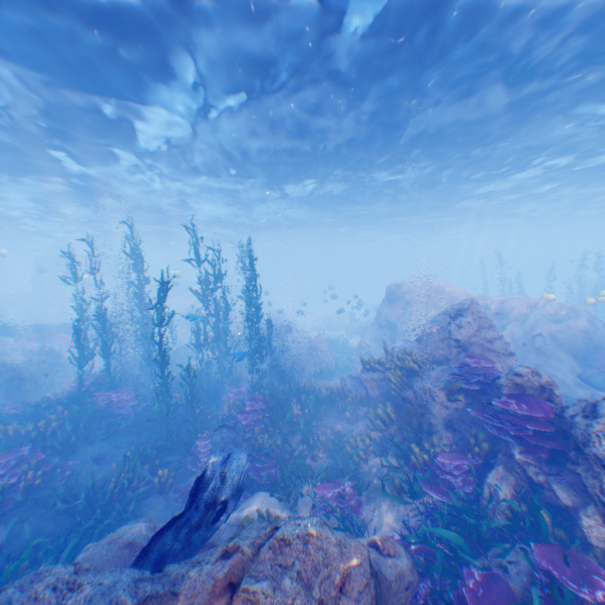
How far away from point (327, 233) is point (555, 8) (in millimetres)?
35249

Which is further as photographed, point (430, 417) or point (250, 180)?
point (250, 180)

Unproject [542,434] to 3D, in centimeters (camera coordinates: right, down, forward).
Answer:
(473, 260, 597)

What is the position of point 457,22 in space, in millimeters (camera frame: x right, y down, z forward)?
(4379, -7941, 8570)

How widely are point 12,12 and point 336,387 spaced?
49.2ft

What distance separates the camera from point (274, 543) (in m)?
3.98

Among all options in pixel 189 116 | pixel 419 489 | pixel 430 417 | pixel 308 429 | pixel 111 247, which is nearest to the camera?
pixel 419 489

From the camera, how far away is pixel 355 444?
913cm

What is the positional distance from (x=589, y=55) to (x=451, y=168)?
991 cm

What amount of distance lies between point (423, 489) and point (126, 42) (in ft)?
47.1

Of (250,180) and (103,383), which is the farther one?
(250,180)

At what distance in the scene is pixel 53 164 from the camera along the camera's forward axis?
16.8 m

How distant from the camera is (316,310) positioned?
199ft

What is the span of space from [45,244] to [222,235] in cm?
2535

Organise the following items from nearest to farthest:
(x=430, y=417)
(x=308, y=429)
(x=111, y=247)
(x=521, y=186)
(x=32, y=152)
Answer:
(x=430, y=417) → (x=308, y=429) → (x=32, y=152) → (x=521, y=186) → (x=111, y=247)

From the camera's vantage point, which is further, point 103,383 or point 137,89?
point 103,383

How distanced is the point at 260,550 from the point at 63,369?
2097cm

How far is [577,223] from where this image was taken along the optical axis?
145ft

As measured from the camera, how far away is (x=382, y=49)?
947 centimetres

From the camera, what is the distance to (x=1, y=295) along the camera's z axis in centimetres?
3703

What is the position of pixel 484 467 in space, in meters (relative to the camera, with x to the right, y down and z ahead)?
(4.16, 3.77, 6.91)

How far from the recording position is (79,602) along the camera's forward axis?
3.66 m

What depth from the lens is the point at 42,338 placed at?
2208 centimetres
